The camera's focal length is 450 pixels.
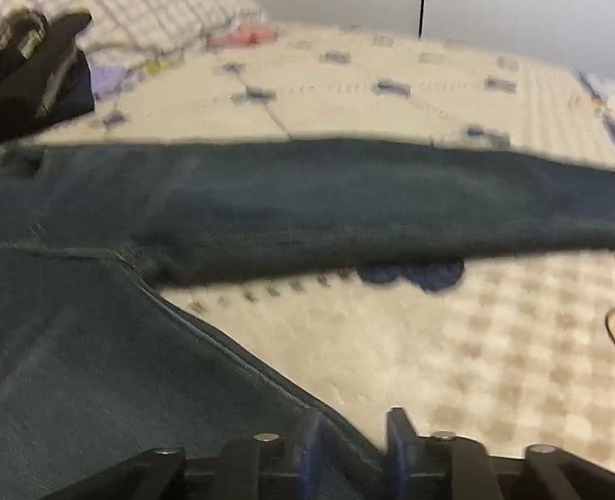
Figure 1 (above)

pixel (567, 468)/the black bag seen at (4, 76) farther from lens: black bag seen at (4, 76)
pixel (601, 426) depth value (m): 0.17
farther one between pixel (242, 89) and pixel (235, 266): pixel (242, 89)
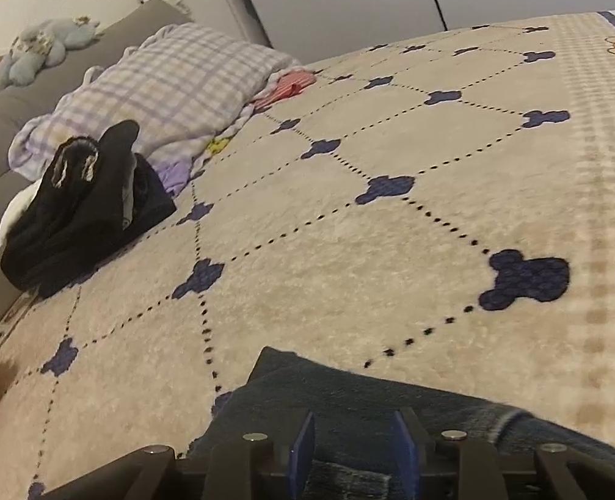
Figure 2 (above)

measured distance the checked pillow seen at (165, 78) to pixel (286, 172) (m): 0.53
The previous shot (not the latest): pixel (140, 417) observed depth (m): 0.18
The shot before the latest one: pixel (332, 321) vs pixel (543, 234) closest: pixel (332, 321)
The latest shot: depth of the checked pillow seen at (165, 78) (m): 0.96
